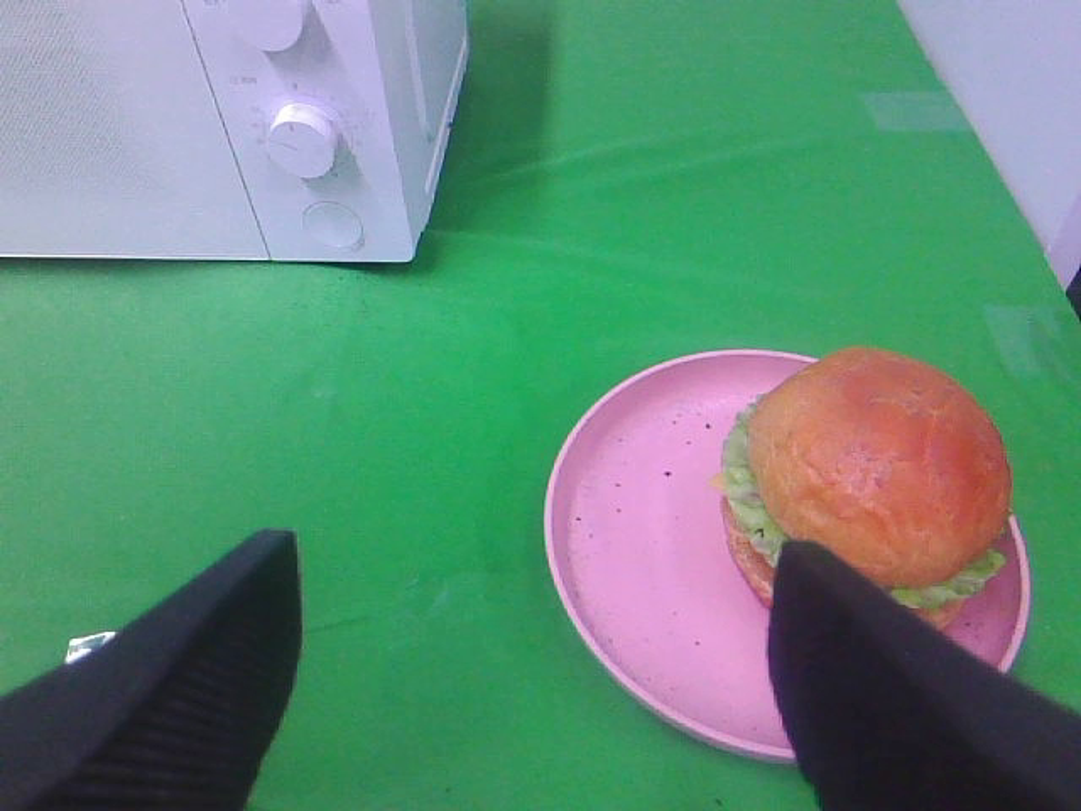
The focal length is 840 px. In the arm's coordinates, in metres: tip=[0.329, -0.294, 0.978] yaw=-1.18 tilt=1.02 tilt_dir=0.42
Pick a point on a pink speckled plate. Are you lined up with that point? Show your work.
Pink speckled plate: at (651, 516)
Spot straight below the gripper: below the picture
Gap right in the picture ~ 0.050 m
Gap up in the picture ~ 0.149 m
Picture right, in the arm's axes = (cos(yaw), sin(yaw)) = (cos(-1.18), sin(-1.18)) = (0.381, -0.925)
Picture up, in the arm's axes = (-sin(yaw), cos(yaw)) = (0.925, 0.381)
Move = gap right * picture right + gap up * picture up = 0.050 * (0.381, -0.925) + 0.149 * (0.925, 0.381) = (0.157, 0.011) m
New position = tip + move = (0.329, -0.294) + (0.157, 0.011) = (0.486, -0.283) m
Length of the move = sqrt(0.157**2 + 0.011**2) = 0.157 m
Lined up (within 0.02 m)? 0.157 >= 0.02, so no
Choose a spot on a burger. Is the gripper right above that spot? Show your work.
Burger: at (877, 462)
Spot straight below the gripper: below the picture
Gap right in the picture ~ 0.116 m
Gap up in the picture ~ 0.109 m
Picture right, in the arm's axes = (cos(yaw), sin(yaw)) = (cos(-1.18), sin(-1.18)) = (0.381, -0.925)
Picture up, in the arm's axes = (-sin(yaw), cos(yaw)) = (0.925, 0.381)
Move = gap right * picture right + gap up * picture up = 0.116 * (0.381, -0.925) + 0.109 * (0.925, 0.381) = (0.145, -0.066) m
New position = tip + move = (0.329, -0.294) + (0.145, -0.066) = (0.474, -0.360) m
Length of the move = sqrt(0.145**2 + (-0.066)**2) = 0.159 m
Lined up (within 0.02 m)? 0.159 >= 0.02, so no
